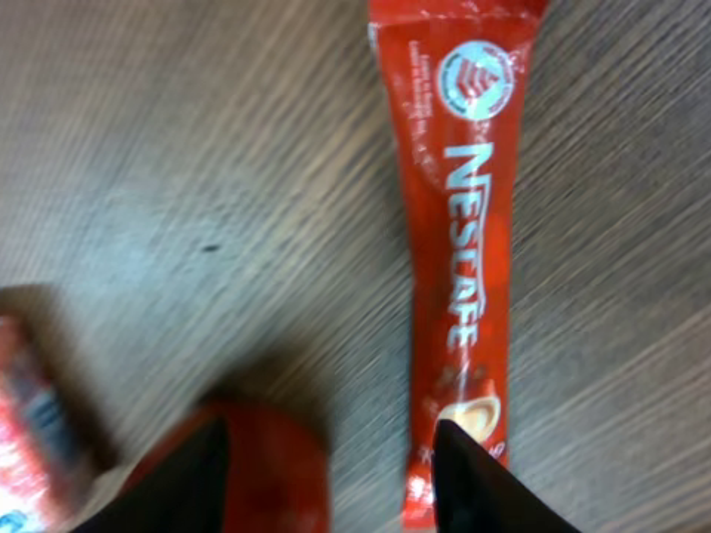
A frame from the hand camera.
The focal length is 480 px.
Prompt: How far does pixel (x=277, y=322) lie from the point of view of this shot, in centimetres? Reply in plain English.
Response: The z-distance from the camera to pixel (x=277, y=322) is 13.7 centimetres.

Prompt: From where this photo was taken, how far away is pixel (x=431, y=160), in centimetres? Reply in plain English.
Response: The z-distance from the camera to pixel (x=431, y=160) is 9.7 centimetres.

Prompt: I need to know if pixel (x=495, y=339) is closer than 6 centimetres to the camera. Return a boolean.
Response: false

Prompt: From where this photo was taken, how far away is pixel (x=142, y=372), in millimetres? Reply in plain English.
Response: The range from the camera to pixel (x=142, y=372) is 151 millimetres.

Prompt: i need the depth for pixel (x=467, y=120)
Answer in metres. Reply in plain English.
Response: Pixel (x=467, y=120) appears at a camera distance of 0.091 metres.

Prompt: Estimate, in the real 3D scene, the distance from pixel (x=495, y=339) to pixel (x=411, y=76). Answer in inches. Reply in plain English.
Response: Pixel (x=495, y=339) and pixel (x=411, y=76) sit about 2.6 inches from each other.

